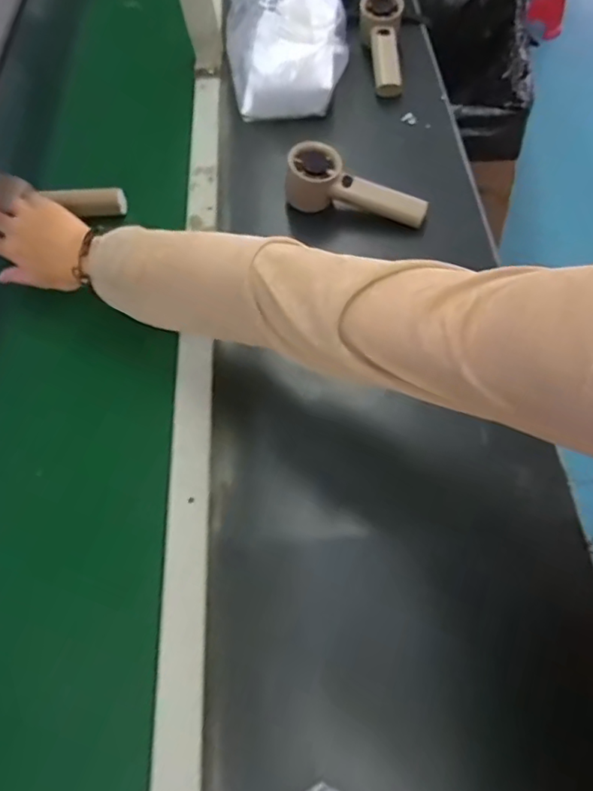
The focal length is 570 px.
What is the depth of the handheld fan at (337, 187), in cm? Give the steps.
Edge pixels: (285, 182), (427, 203)
Actual size ≈ 16.3 cm
Size in the image = √((427 - 285)² + (203 - 182)²) = 144 px
Distance = focal length · actual size / size in the image = 570 · 16.3 / 144 = 64.5 cm
